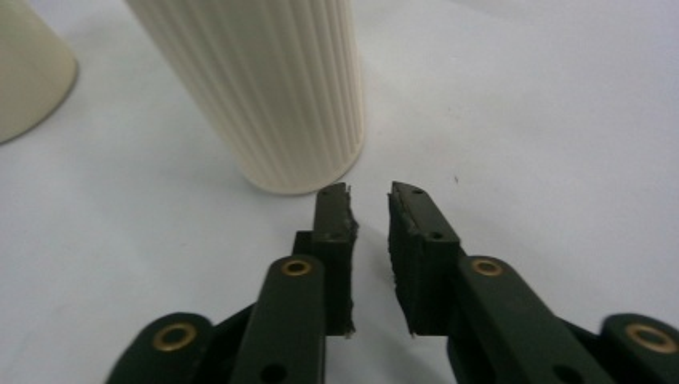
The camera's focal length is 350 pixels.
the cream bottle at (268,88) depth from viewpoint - 92 millimetres
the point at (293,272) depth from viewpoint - 68 millimetres
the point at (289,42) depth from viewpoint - 84 millimetres
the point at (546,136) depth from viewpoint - 136 millimetres
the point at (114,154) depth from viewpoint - 161 millimetres
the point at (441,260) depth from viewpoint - 71 millimetres
